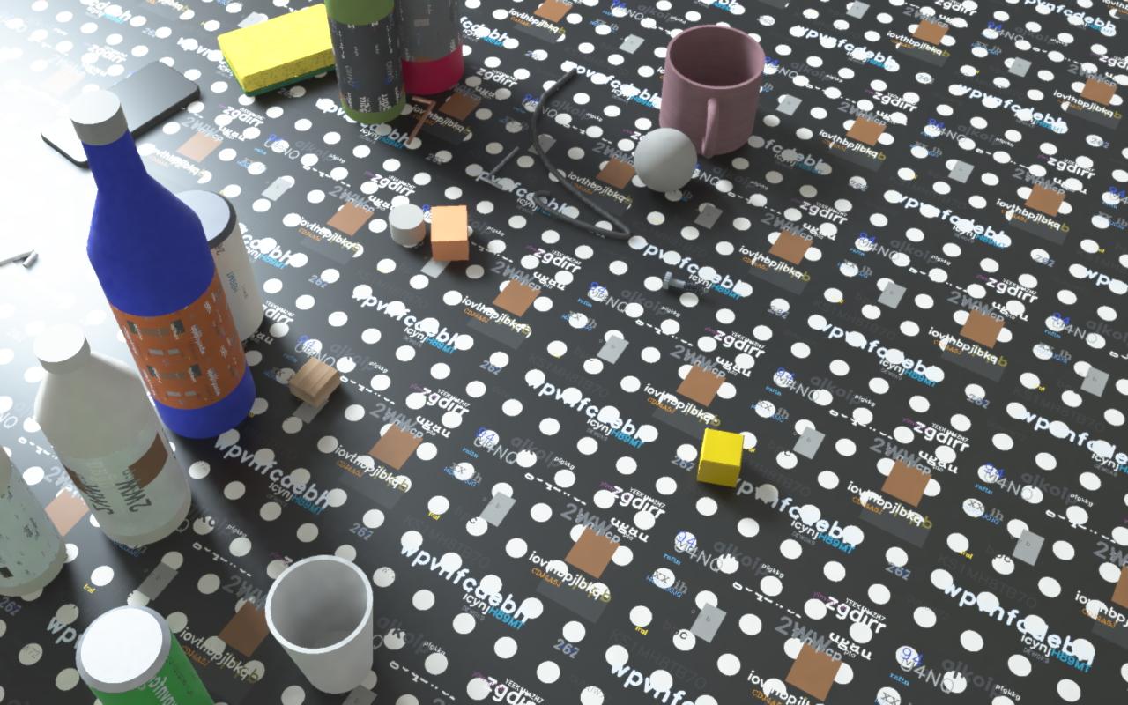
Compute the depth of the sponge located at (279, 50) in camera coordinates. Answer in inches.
45.9 inches.

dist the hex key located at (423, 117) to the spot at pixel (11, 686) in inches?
24.0 inches.

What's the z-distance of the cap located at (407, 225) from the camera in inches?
40.7 inches.

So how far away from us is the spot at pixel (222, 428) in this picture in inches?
36.4 inches.

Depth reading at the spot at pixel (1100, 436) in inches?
37.0 inches.

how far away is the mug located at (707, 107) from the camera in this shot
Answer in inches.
42.4 inches.

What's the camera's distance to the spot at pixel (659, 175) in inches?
41.6 inches.

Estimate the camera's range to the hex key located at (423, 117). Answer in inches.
45.0 inches.

